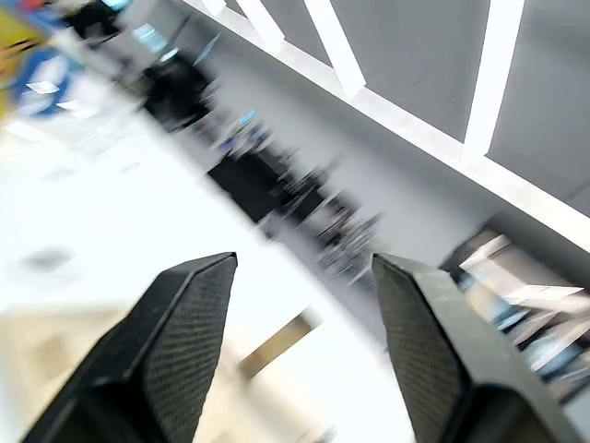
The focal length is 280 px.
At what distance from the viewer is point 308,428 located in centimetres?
38.4

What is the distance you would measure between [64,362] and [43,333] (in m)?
0.032

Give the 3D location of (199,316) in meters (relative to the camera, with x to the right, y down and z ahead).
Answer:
(-0.027, 0.020, 0.074)

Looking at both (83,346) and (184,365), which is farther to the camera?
(83,346)

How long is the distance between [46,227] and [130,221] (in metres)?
0.140

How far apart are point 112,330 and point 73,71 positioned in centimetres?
47.5

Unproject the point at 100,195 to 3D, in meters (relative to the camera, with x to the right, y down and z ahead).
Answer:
(-0.353, -0.081, 0.492)

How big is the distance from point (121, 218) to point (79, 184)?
0.090 metres

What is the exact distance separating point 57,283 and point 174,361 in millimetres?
338

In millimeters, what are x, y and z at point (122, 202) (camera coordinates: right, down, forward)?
(-332, -72, 521)

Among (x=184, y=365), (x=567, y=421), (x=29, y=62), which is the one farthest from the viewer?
(x=29, y=62)

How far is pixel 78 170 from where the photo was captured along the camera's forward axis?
1.665ft

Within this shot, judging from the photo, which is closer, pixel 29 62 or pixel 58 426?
pixel 58 426

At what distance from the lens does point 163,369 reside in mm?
58

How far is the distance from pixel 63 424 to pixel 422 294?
71 mm

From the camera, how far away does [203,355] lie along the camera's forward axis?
0.252 feet

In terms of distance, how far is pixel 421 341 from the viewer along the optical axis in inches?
2.52

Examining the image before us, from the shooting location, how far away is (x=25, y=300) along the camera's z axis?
268 mm

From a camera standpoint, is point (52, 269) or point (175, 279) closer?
point (175, 279)

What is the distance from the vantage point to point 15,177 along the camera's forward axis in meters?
0.386

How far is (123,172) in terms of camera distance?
627 mm

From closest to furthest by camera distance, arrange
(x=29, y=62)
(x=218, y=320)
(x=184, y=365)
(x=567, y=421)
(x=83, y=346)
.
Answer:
(x=567, y=421), (x=184, y=365), (x=218, y=320), (x=83, y=346), (x=29, y=62)

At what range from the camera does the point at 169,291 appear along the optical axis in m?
0.067
